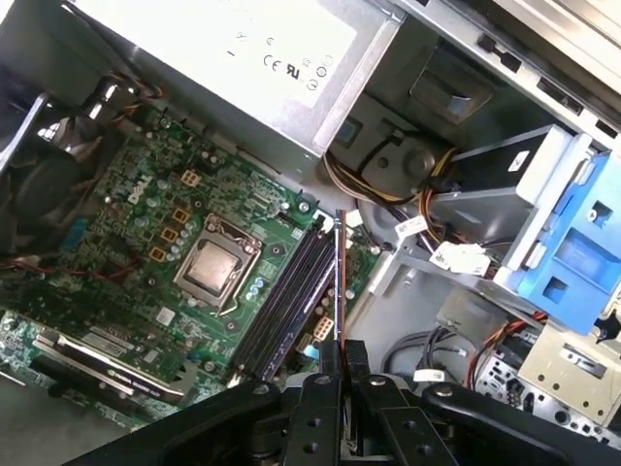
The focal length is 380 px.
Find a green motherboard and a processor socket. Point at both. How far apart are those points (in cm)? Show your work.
Green motherboard: pixel (160, 279), depth ~ 32.0 cm
Processor socket: pixel (223, 256), depth ~ 31.8 cm
Gap in the image plane ~ 5.6 cm
Depth gap = 32.0 - 31.8 = 0.2 cm
Straight-line distance = sqrt(gap in the image plane**2 + depth gap**2) = sqrt(5.6**2 + 0.2**2) = 5.6 cm
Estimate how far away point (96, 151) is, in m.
0.241
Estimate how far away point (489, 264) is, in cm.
22.0
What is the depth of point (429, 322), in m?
0.364
